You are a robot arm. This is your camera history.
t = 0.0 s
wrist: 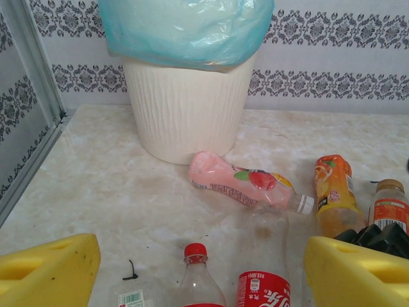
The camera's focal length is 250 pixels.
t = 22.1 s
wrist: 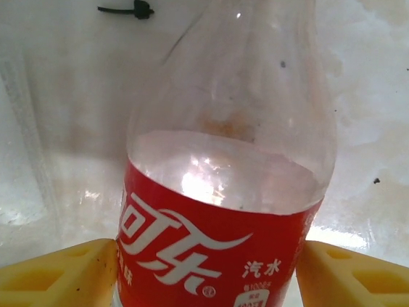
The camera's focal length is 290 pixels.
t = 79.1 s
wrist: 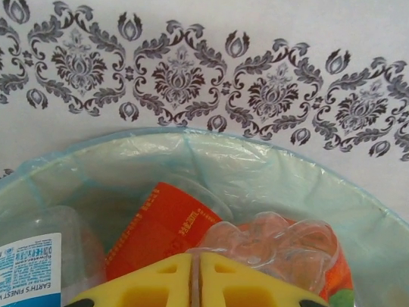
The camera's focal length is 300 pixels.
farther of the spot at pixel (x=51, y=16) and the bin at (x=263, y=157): bin at (x=263, y=157)
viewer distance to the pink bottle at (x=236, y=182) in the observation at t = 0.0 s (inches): 16.0
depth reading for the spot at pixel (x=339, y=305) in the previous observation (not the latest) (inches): 2.6
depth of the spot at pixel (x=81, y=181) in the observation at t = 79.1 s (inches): 7.7
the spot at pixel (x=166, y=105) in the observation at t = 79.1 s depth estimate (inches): 7.7
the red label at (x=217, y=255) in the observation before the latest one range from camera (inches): 2.8
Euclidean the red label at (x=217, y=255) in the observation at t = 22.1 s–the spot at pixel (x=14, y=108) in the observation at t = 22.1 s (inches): 4.1
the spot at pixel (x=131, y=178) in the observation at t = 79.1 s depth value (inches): 8.2
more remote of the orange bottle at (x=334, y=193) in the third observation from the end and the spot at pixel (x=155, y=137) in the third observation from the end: spot at pixel (x=155, y=137) in the third observation from the end
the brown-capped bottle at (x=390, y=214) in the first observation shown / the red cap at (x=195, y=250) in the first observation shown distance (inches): 11.4
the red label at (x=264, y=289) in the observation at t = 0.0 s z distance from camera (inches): 11.0
